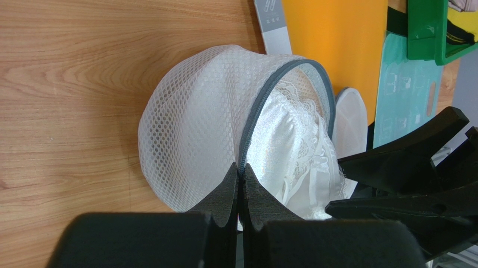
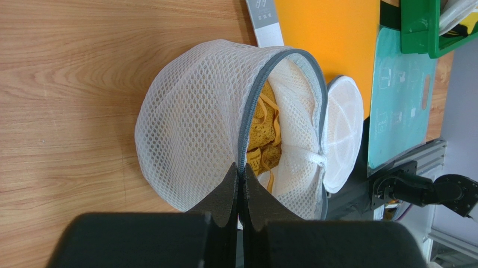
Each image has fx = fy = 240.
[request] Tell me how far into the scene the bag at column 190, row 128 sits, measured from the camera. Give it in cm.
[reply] 15.9 centimetres.
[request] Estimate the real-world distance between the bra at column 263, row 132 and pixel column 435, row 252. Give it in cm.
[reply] 90.7 centimetres.
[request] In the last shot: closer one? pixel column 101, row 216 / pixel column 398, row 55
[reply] Pixel column 101, row 216.
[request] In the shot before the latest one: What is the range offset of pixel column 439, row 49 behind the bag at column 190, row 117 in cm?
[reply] 24.3 centimetres.
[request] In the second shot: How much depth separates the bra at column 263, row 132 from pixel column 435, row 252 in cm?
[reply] 54.7 centimetres.
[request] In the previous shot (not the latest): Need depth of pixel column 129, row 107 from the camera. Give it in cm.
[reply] 21.9 centimetres.
